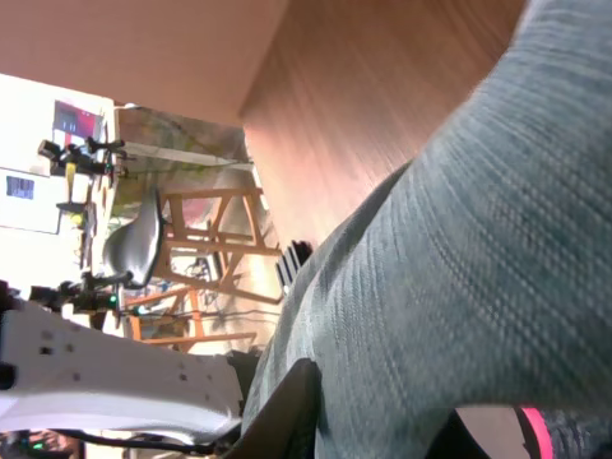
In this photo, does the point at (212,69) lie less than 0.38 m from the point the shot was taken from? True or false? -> False
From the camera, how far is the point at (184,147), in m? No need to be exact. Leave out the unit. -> 2.60
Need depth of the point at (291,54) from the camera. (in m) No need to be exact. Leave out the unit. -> 0.66
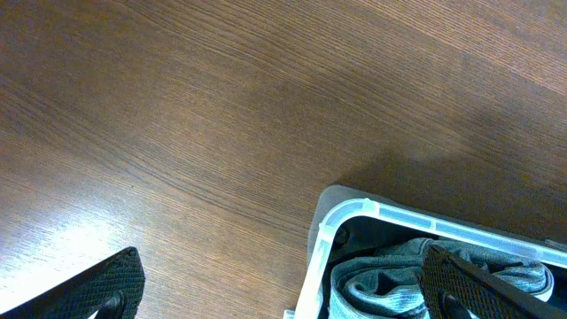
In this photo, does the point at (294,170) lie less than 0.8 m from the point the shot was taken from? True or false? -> True
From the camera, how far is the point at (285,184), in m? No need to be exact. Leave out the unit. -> 0.34
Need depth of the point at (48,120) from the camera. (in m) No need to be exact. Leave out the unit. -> 0.33
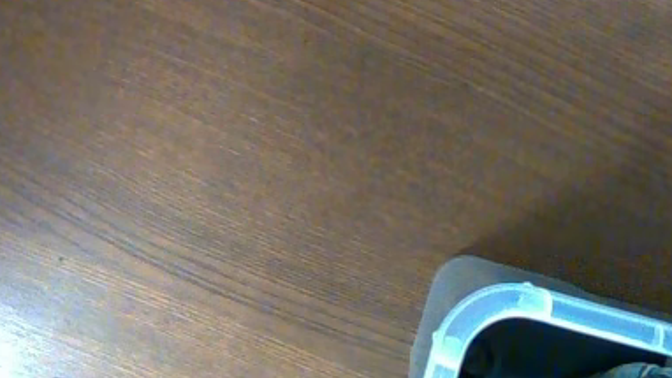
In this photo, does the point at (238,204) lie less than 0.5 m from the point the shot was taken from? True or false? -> True
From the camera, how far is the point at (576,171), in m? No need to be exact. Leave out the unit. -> 0.32
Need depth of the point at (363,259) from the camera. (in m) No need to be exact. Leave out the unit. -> 0.33
